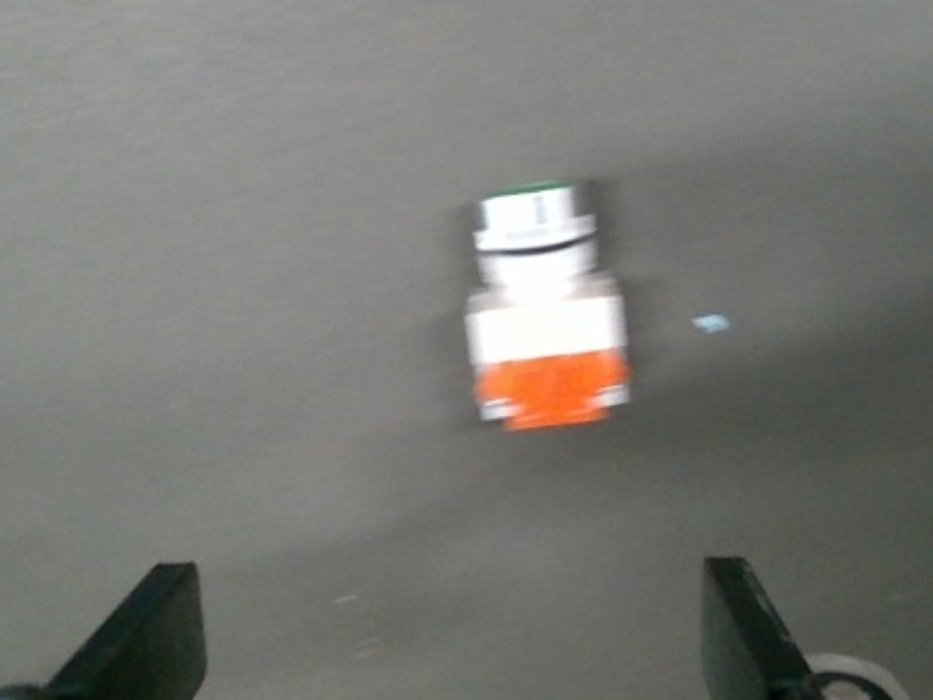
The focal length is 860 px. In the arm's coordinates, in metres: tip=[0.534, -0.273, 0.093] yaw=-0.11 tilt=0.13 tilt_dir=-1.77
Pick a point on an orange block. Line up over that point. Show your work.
Orange block: at (546, 304)
Going straight down, the gripper lands at: (479, 424)
Offset right in the picture ≈ 0.020 m
Offset up in the picture ≈ 0.043 m
Picture right, in the arm's axes = (cos(yaw), sin(yaw)) = (cos(-0.11), sin(-0.11)) = (0.994, -0.110)
Picture up, in the arm's axes = (-sin(yaw), cos(yaw)) = (0.110, 0.994)
Move = offset right × picture right + offset up × picture up = 0.020 × (0.994, -0.110) + 0.043 × (0.110, 0.994) = (0.025, 0.041) m
New position = tip + move = (0.534, -0.273) + (0.025, 0.041) = (0.559, -0.232) m
Distance to move = √(0.025² + 0.041²) = 0.048 m
Lined up before moving (within 0.02 m)? 0.048 ≥ 0.02, so no
